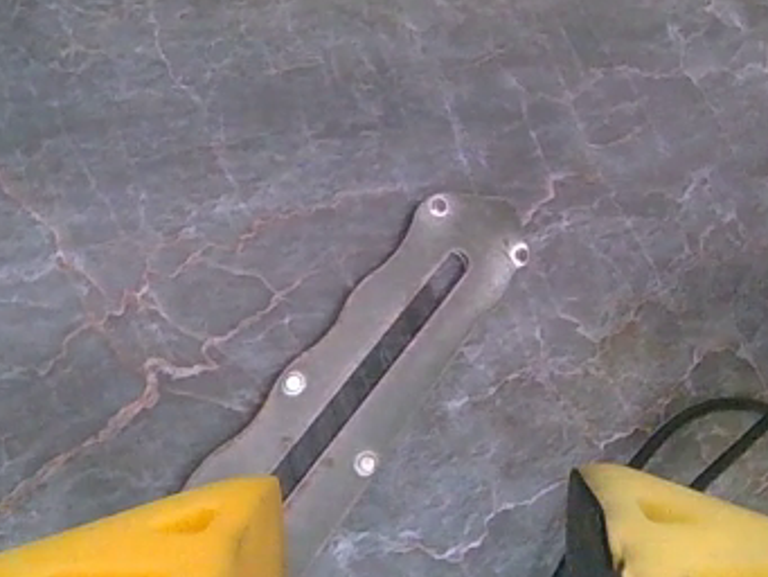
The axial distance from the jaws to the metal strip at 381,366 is 0.088 metres.
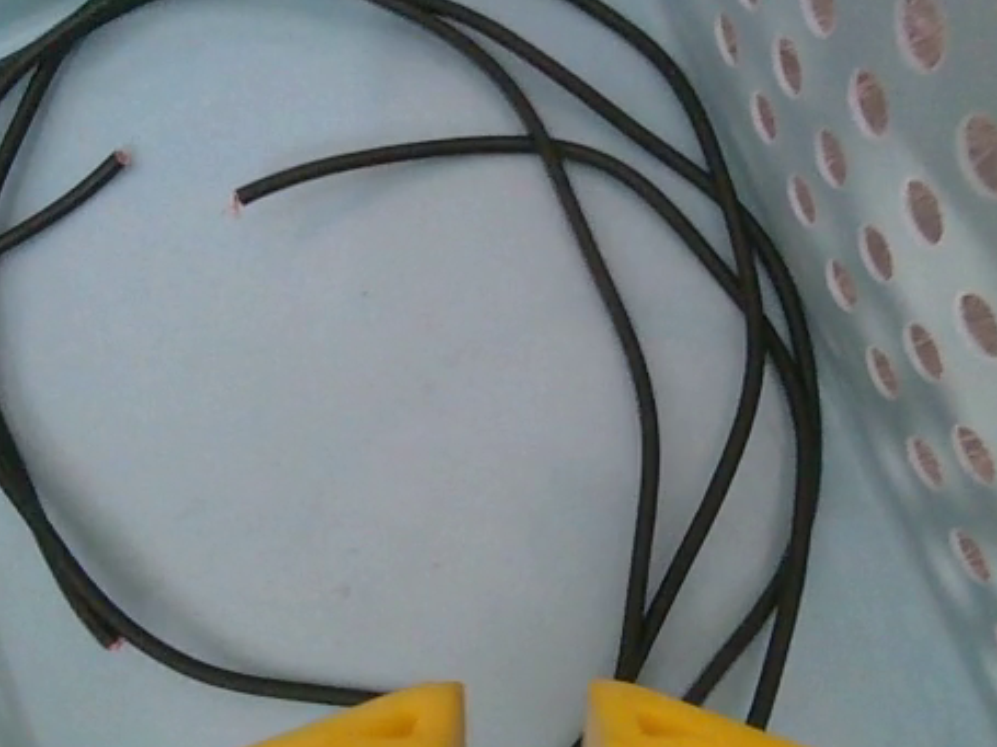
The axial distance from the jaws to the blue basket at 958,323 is 0.030 metres.
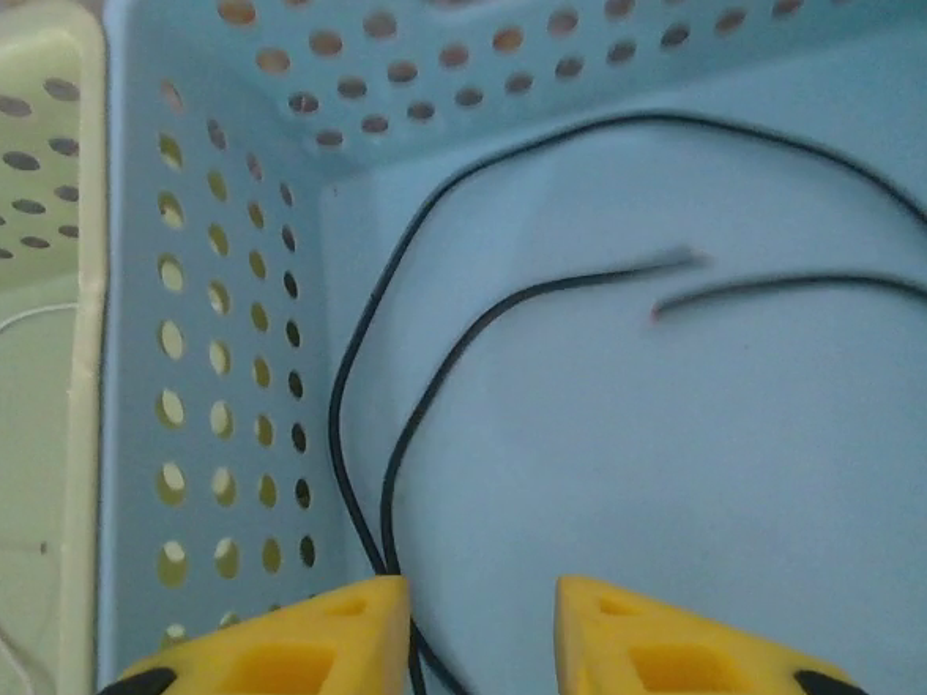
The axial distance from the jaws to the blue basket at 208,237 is 0.075 metres.
